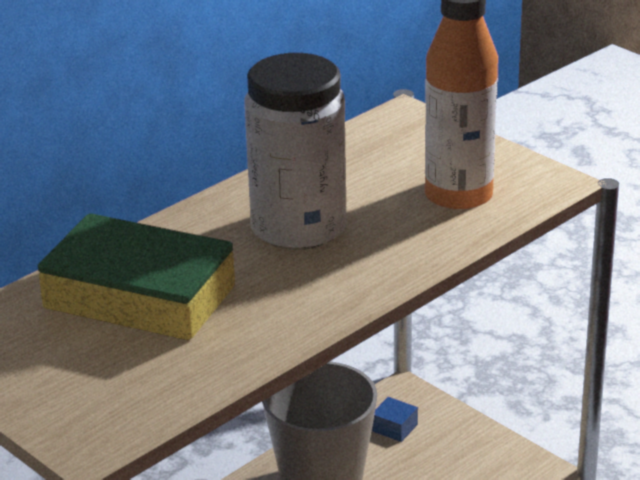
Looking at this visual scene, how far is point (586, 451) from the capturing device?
4.462ft

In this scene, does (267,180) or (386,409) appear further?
(386,409)

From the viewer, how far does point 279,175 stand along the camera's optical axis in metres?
1.138

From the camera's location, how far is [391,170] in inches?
49.71

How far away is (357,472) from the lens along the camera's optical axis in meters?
1.337

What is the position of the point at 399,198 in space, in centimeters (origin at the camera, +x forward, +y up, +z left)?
(122.8, 2.9, -5.6)

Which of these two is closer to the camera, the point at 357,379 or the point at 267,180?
the point at 267,180

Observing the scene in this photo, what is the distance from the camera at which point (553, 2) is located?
2.114m

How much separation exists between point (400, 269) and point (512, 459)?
0.309 metres

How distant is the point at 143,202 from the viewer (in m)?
1.844

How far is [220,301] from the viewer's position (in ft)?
3.664

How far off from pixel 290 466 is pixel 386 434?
12.6 centimetres

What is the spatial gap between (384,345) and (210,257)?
47.5 centimetres

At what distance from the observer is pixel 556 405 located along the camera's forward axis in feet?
4.838

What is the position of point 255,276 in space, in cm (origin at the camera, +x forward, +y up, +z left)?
(114.7, -2.4, 4.3)

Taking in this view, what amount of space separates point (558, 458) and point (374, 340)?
23.5cm

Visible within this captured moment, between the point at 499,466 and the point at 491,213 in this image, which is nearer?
the point at 491,213
